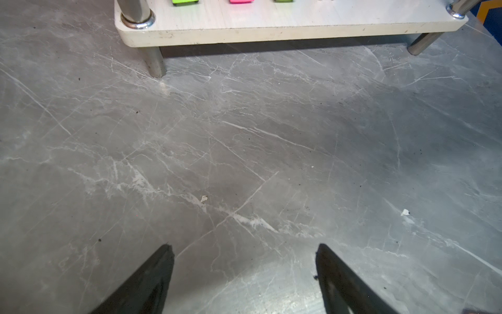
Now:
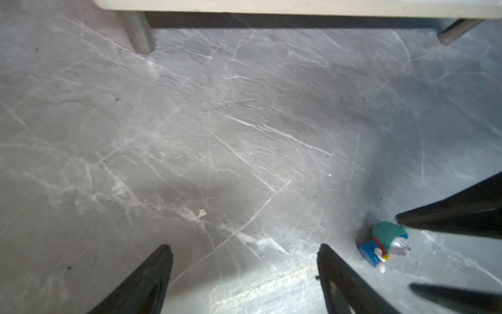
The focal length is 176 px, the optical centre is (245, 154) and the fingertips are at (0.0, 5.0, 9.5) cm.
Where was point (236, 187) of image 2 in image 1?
[232, 177]
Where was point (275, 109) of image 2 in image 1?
[264, 114]
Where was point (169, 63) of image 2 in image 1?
[177, 83]
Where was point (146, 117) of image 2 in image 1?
[159, 125]
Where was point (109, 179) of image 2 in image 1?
[131, 172]
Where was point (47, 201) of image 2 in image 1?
[84, 189]
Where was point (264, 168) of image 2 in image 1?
[255, 161]
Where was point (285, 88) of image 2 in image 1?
[271, 98]
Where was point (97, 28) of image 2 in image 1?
[123, 61]
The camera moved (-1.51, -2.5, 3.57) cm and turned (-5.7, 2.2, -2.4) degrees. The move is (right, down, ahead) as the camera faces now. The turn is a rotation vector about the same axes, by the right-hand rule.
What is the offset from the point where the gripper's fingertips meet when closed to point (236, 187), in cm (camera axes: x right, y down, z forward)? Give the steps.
In image 1: (232, 177)
Lens distortion: small
Corrected for the turn = (232, 177) rotated by (5.7, -2.2, 2.4) degrees = (225, 159)
Disparity in y = 159 - 187 = -28 px
Pixels from centre = 159 - 154 = 5 px
Depth = (focal length · move down - pixels from centre · move ahead) / disparity = (176 · (-2.5) - 5 · 3.57) / (-28) = (-440 - 17.85) / (-28) = -457.85 / (-28) = 16.4 cm
Right of the camera ≈ -0.8 cm
Down from the camera ≈ 2.9 cm
From the fingertips = (right, down, depth) - fingertips = (-0.8, 2.9, 16.4) - (0.0, 5.0, 9.5) = (-0.8, -2.1, 6.9) cm
Between the fingers? no
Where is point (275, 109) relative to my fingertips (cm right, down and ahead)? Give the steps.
In image 1: (264, 114)
Lens distortion: small, but non-square pixels can throw off triangulation
Depth by eye ≈ 19.6 cm
Right of the camera ≈ 3.4 cm
Down from the camera ≈ -4.7 cm
From the fingertips = (right, down, depth) - fingertips = (3.4, -4.7, 19.6) - (0.0, 5.0, 9.5) = (3.4, -9.7, 10.1) cm
Between the fingers? no
